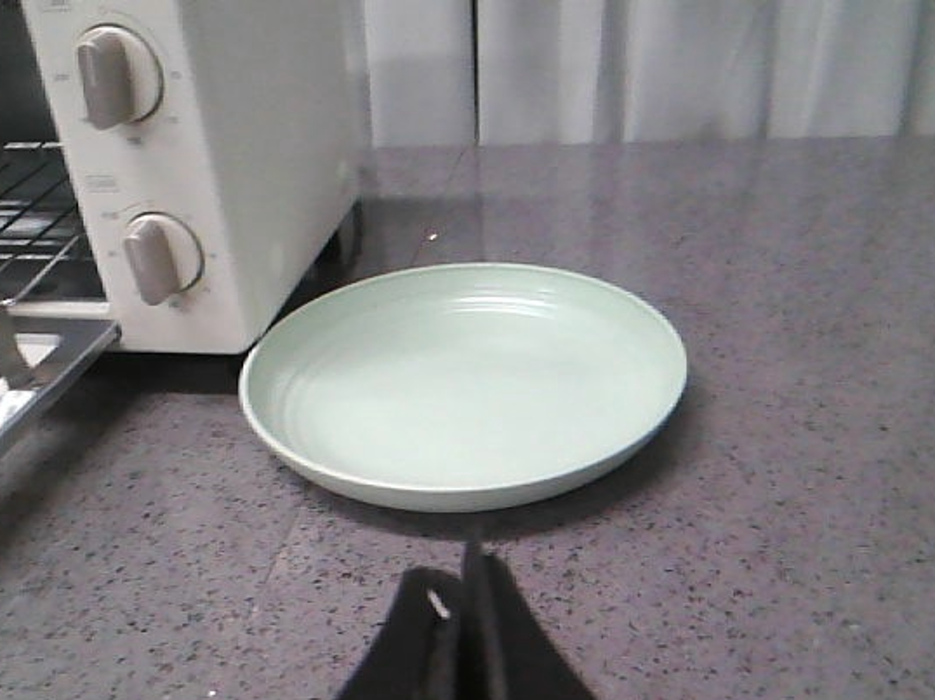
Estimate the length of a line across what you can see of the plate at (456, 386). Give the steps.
True size ≈ 18.7 cm
Edge pixels: (240, 388), (682, 388)
Apparent size = 682 - 240 = 442 px
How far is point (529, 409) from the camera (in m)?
0.38
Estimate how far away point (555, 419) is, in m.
0.38
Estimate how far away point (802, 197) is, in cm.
59.3
